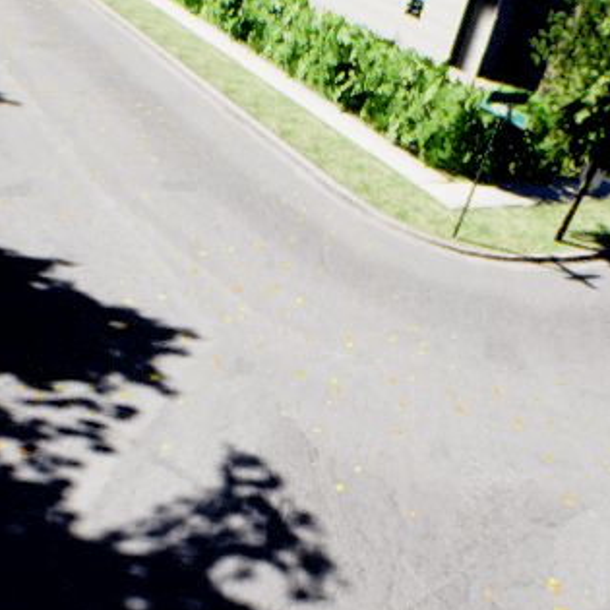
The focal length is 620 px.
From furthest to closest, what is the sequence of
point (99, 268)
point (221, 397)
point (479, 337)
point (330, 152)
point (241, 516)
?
point (330, 152) → point (479, 337) → point (99, 268) → point (221, 397) → point (241, 516)

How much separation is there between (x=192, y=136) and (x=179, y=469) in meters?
9.29

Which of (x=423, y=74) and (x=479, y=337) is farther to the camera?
(x=423, y=74)

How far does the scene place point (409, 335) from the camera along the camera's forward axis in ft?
28.4

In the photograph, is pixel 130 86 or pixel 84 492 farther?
pixel 130 86

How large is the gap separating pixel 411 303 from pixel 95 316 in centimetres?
456

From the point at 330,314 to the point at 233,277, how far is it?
4.85ft

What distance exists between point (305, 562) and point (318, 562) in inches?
4.9

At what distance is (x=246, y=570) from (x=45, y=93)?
11.9 m

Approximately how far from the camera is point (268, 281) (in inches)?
358

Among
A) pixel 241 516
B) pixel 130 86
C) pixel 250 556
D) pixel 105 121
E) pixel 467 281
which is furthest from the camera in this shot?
pixel 130 86

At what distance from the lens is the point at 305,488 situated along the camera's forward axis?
583 cm

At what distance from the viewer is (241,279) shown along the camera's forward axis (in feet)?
29.4

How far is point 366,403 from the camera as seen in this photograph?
7173 millimetres

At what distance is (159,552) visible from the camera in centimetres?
487

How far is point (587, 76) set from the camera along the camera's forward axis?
1117 cm

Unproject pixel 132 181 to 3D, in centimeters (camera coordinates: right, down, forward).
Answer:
(-292, -198, 1101)

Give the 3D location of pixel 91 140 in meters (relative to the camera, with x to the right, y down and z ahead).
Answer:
(-3.93, -2.89, 12.13)

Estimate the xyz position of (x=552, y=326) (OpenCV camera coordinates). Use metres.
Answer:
(3.90, 0.40, 9.86)

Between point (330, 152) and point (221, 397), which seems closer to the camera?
point (221, 397)

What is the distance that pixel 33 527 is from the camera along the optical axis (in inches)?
190

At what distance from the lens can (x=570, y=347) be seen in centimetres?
940

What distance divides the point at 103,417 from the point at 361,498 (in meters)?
2.69
